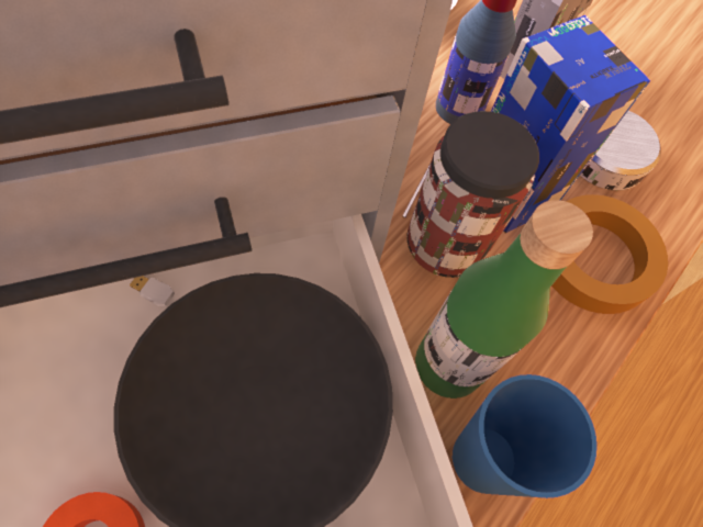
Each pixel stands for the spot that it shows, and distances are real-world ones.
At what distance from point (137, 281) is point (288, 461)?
191 mm

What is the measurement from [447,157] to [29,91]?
0.263m

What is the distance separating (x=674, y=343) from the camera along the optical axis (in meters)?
1.064

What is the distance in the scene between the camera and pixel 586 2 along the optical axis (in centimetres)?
58.8

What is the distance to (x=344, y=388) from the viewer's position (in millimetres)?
436

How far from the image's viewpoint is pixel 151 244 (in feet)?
1.126

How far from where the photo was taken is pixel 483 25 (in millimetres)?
497

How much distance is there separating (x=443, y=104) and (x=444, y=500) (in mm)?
391

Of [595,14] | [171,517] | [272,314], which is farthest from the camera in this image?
[595,14]

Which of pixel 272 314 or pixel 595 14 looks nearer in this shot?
pixel 272 314

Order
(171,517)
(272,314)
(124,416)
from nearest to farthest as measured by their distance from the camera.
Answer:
(171,517)
(124,416)
(272,314)

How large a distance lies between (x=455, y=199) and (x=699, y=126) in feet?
1.281

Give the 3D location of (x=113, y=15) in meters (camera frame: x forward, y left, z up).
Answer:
(0.204, 0.085, 0.089)

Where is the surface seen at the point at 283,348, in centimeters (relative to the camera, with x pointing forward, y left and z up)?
(45.4, 5.4, -6.8)

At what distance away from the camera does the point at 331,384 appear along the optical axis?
441mm

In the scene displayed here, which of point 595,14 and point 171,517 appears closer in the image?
point 171,517

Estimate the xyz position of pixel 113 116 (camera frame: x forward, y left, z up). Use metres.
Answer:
(0.199, 0.083, 0.051)

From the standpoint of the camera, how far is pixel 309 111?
0.969 ft

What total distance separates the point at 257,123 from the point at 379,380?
0.209 meters

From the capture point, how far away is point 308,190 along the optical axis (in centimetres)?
34.2

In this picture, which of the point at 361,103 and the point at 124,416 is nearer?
the point at 361,103

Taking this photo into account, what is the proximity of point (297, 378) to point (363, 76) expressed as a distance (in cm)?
25.6

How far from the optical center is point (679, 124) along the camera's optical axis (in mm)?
627
